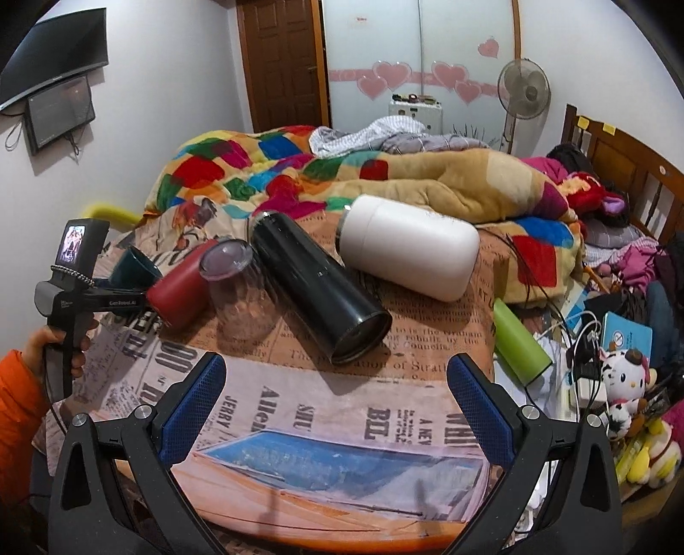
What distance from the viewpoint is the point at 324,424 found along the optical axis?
19.6 cm

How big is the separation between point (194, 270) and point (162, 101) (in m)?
1.898

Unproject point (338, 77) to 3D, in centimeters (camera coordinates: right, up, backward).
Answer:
(3.5, 156.7, -156.6)

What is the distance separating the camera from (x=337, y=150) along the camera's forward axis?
0.840m

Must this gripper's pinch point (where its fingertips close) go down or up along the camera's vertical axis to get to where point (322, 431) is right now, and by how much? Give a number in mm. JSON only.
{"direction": "down", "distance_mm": 85}

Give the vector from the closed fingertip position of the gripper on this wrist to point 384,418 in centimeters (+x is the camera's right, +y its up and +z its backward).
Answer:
(4.1, -7.6, -6.5)

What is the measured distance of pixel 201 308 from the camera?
27.1 centimetres

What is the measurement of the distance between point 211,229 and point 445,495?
23.25 inches

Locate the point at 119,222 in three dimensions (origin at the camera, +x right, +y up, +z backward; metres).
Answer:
(-1.224, 0.344, -1.109)

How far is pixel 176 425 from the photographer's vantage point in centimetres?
6.6

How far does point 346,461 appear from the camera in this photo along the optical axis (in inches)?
6.77

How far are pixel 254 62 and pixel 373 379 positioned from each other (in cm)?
303.7

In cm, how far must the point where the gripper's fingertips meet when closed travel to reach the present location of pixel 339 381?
10.6

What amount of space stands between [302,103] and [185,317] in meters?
2.728

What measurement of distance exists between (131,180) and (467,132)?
7.874 feet

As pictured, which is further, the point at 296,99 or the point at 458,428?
the point at 296,99

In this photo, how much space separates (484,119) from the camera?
5.016ft

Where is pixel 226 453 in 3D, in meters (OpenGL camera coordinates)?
(-0.092, -0.147, -0.178)

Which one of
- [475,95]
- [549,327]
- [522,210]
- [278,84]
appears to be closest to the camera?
[549,327]

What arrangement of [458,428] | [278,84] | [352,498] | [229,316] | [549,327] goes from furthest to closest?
1. [278,84]
2. [549,327]
3. [229,316]
4. [458,428]
5. [352,498]

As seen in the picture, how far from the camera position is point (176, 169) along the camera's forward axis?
685 mm

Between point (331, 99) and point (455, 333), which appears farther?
point (331, 99)

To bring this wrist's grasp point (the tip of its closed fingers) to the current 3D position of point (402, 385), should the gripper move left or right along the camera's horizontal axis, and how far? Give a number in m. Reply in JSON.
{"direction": "right", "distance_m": 0.059}

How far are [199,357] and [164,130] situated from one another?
189.7 centimetres

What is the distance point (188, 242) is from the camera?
1.648 ft

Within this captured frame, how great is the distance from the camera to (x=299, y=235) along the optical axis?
274mm

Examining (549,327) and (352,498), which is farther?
(549,327)
